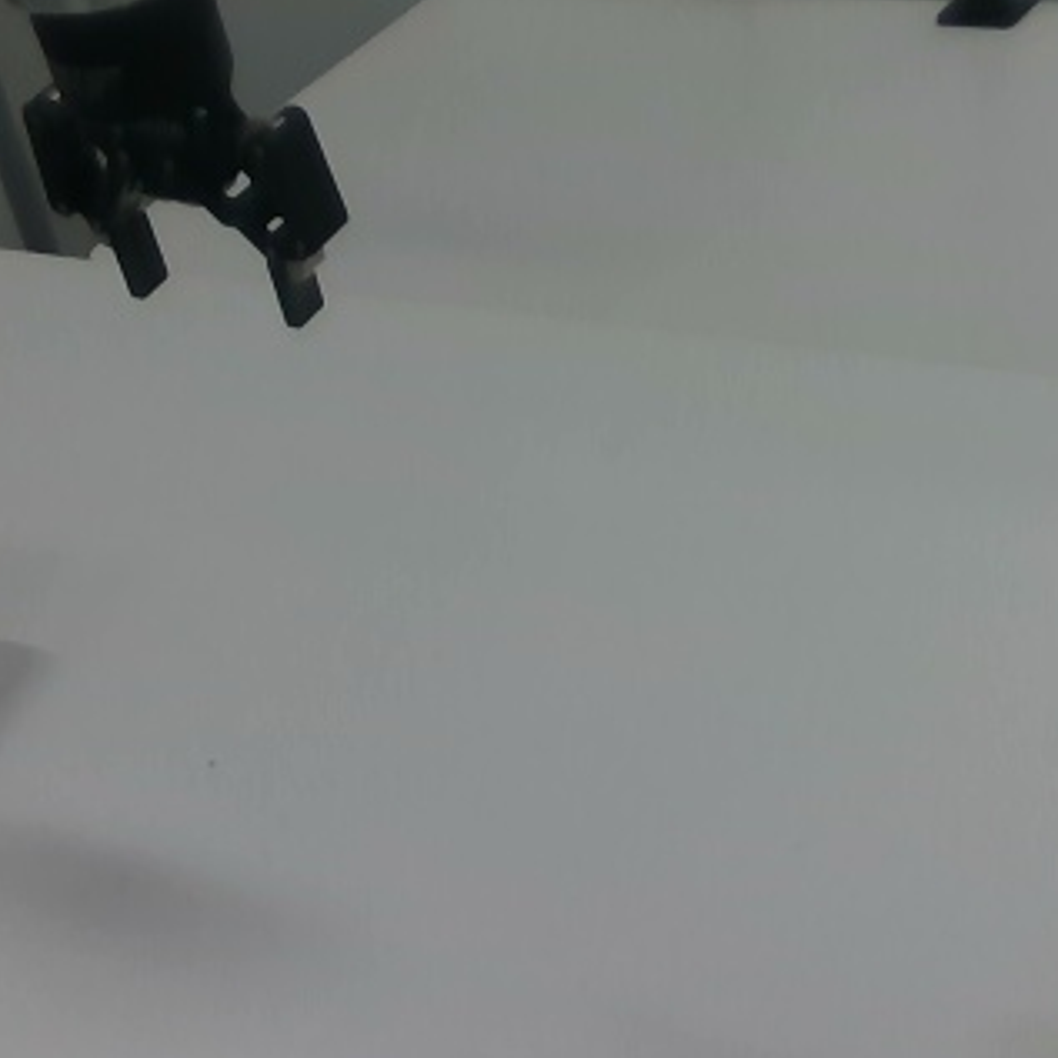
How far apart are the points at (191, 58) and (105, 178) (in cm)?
8.9
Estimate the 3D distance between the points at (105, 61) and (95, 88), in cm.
1.4
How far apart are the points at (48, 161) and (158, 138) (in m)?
0.07
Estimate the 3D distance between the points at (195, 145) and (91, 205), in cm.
9.2
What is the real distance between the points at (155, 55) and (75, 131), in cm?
10.0
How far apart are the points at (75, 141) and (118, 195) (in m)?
0.04
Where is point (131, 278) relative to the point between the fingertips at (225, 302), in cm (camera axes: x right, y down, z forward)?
-4.5, -1.1, 0.7
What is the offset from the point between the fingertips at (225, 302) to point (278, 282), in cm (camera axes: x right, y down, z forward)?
3.1, -0.6, -4.5
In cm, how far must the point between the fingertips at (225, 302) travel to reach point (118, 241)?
5.6
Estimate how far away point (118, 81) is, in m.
0.82
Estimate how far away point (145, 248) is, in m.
0.95
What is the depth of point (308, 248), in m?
0.86
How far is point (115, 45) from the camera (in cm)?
81.6
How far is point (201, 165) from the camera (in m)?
0.87
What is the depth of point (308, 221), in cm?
86.0
